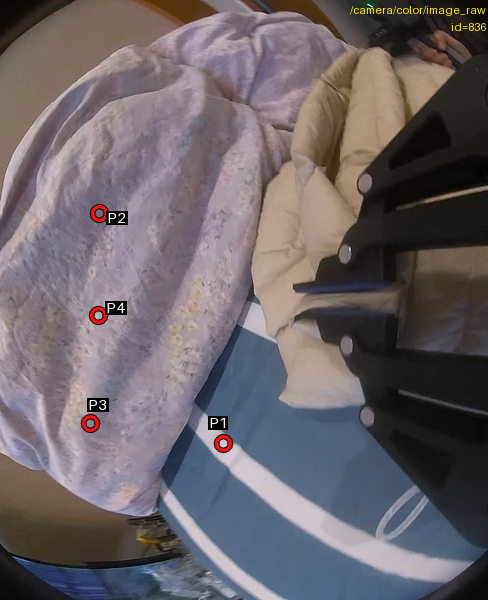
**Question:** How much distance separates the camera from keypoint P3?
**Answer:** 165 mm

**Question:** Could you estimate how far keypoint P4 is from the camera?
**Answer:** 181 mm

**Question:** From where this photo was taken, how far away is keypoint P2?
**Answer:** 171 mm

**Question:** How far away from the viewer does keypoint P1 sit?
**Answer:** 195 mm

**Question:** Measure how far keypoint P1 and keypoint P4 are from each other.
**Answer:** 170 mm

